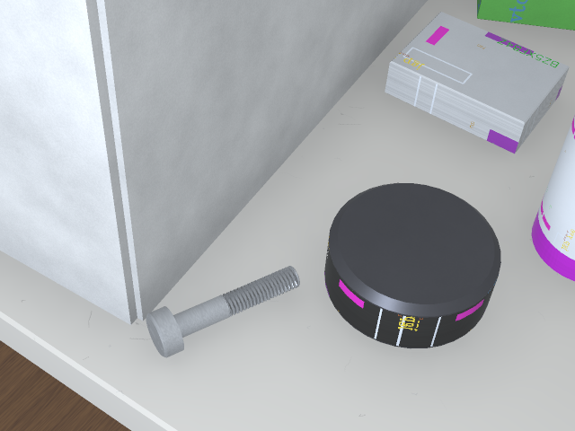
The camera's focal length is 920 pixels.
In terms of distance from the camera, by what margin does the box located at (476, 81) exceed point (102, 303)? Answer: Approx. 9.5 cm.
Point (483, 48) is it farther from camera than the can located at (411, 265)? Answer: Yes.
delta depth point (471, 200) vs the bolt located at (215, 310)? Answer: Approx. 7.8 cm.
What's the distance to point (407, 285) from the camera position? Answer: Approx. 43.0 cm.
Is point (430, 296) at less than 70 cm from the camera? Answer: Yes.
